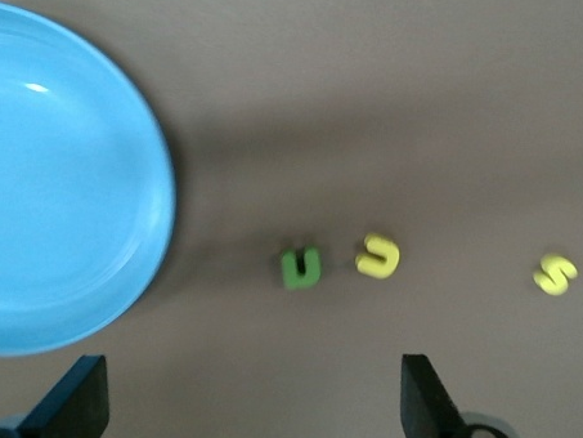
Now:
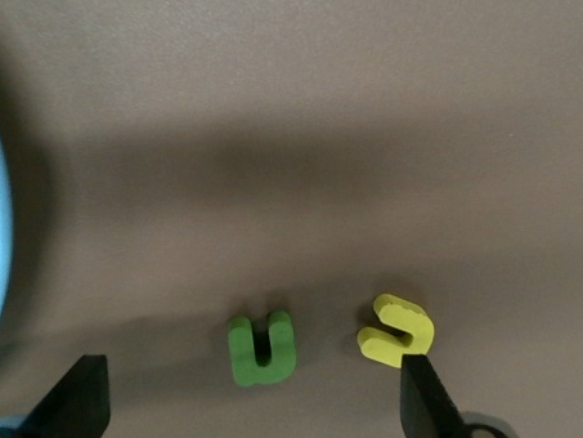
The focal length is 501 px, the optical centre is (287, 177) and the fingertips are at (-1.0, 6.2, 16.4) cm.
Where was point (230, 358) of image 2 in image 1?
[282, 273]
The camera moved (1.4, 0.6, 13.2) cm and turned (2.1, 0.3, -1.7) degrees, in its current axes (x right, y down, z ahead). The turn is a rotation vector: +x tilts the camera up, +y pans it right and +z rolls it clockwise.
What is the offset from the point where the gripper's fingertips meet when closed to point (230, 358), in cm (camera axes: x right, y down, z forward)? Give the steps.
Same point in image 1: (282, 273)
Lens distortion: small
With the camera's turn undone = (282, 273) rotated by (-2.1, -0.3, 1.7) degrees = (276, 292)
Disparity in y = 292 - 358 = -66 px
Pixels from centre = 292 - 177 = 115 px
Depth = (focal length · move down - pixels from centre · move ahead) / disparity = (501 · 0.6 - 115 · 13.2) / (-66) = (300.6 - 1518) / (-66) = -1217.4 / (-66) = 18.4 cm
Right of the camera = (x - centre x) · depth / focal length = (230 - 287) · 18.4 / 501 = -2.1 cm
Down from the camera = (y - centre y) · depth / focal length = (358 - 177) · 18.4 / 501 = 6.6 cm
From the fingertips = (right, down, depth) - fingertips = (-2.1, 6.6, 18.4) - (-1.0, 6.2, 16.4) = (-1.1, 0.4, 2.0) cm
Between the fingers? no
